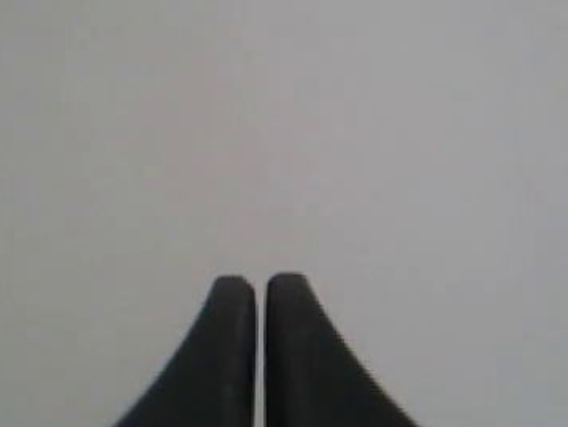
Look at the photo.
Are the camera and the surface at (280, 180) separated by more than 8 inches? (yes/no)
Yes.

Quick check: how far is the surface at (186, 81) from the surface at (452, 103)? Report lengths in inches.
4.8 inches.

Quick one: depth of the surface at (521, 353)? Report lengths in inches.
13.9 inches.

